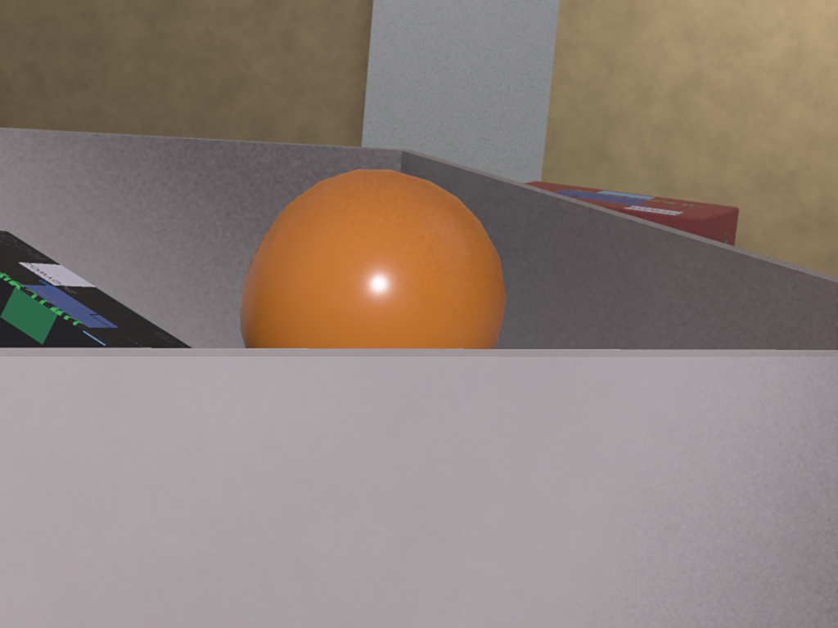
- The spot at pixel 578,325 is less than 10 inches from camera, true?
- nope
- Would you say the spot at pixel 115,231 lies more than 11 inches from where the camera is?
- yep
- Which one is closer to the lens, the spot at pixel 322,444 or the spot at pixel 507,251, in this image? Answer in a sentence.
- From the camera's viewpoint, the closer of the spot at pixel 322,444 and the spot at pixel 507,251 is the spot at pixel 322,444.
- Please compare the spot at pixel 426,102 and the spot at pixel 790,428 and say which is nearer to the camera. Answer in a sentence.
- The nearer to the camera, of the spot at pixel 426,102 and the spot at pixel 790,428, is the spot at pixel 790,428.
- How far does the camera sit from the spot at pixel 473,105, in inches? Answer in a sentence.
- From the lens, the spot at pixel 473,105 is about 92.7 inches away.
- From the spot at pixel 473,105, how far is the spot at pixel 578,325, in inches? Answer in a sentence.
- The actual distance between the spot at pixel 473,105 and the spot at pixel 578,325 is close to 72.8 inches.
